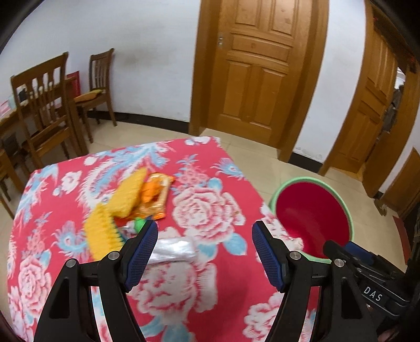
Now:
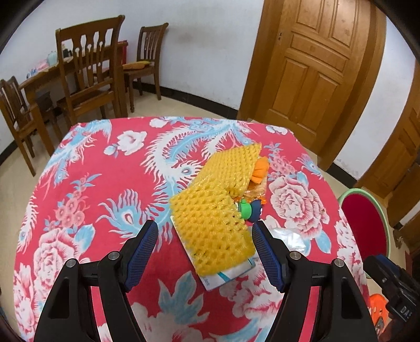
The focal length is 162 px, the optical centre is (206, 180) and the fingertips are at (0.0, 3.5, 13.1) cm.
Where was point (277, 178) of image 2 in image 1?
[184, 190]
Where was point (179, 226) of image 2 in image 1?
[89, 246]
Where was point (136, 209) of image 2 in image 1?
[73, 234]
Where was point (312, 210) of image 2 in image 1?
[222, 214]
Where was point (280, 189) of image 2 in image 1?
[185, 200]
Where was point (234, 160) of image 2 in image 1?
[125, 186]
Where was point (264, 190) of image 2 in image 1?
[162, 205]
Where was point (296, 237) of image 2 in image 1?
[183, 245]
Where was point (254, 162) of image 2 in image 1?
[138, 185]
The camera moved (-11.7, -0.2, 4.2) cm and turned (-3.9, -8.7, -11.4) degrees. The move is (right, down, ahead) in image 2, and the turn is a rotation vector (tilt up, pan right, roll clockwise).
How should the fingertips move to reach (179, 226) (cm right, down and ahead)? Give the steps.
Same point in image 1: (89, 246)
Lens distortion: too large to triangulate
Depth ~ 14.7 cm
Right of the camera ~ -2.6 cm
Down from the camera ~ 4.3 cm
From the fingertips = (right, down, depth) - fingertips = (-2.6, 4.3, 14.7) - (0.0, 3.5, 13.1) = (-2.6, 0.8, 1.6) cm
If I closed now, would that point be between the fingertips? maybe
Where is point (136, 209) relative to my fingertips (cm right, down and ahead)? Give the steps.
Same point in image 1: (73, 234)
Lens distortion: too large to triangulate
Depth ~ 18.6 cm
Right of the camera ~ -8.7 cm
Down from the camera ~ 3.6 cm
From the fingertips = (right, down, depth) - fingertips = (-8.7, 3.6, 18.6) - (0.0, 3.5, 13.1) = (-8.7, 0.1, 5.5) cm
If I closed now, would that point be between the fingertips? no
